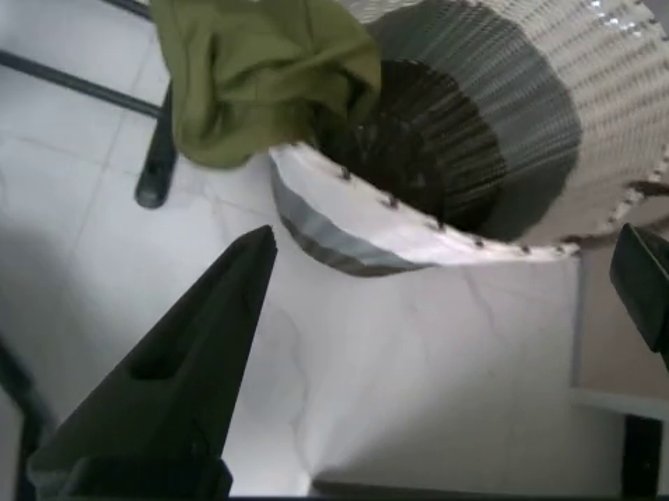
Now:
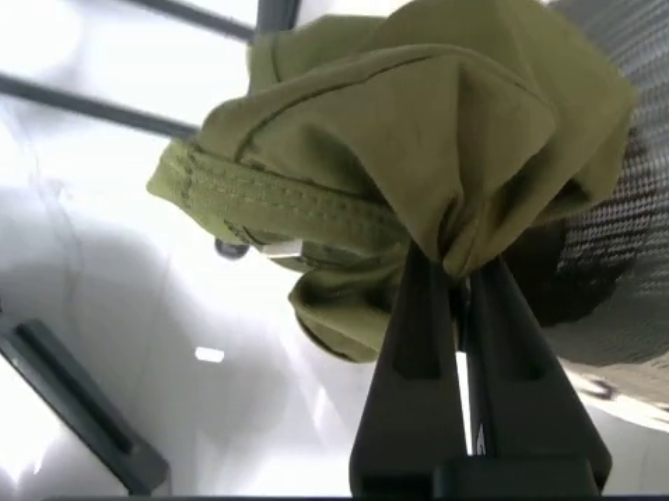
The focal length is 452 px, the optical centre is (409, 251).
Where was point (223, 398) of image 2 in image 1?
[136, 330]
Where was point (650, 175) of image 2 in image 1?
[503, 163]
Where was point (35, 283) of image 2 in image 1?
out of view
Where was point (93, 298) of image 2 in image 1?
[18, 231]
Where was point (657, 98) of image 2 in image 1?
[500, 100]
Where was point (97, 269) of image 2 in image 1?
[25, 206]
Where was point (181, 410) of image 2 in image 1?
[95, 338]
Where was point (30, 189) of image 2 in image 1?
out of view
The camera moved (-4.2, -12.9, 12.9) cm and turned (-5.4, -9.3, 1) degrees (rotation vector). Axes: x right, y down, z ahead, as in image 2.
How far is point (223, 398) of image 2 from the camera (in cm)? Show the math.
In image 1: (136, 330)
Lens distortion: small
Corrected for the turn = (136, 330) rotated by (5.4, 9.3, -1) degrees = (231, 286)
Shift in y = 286 - 398 = -112 px
Pixels from centre = 286 - 251 = 35 px
Depth = (focal length * move down - pixels from centre * move ahead) / shift = (452 * (-12.9) - 35 * 12.9) / (-112) = (-5830.8 - 451.5) / (-112) = -6282.3 / (-112) = 56.1 cm
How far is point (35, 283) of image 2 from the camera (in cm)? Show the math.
In image 1: out of view, so can't triangulate
Estimated depth: about 49.2 cm
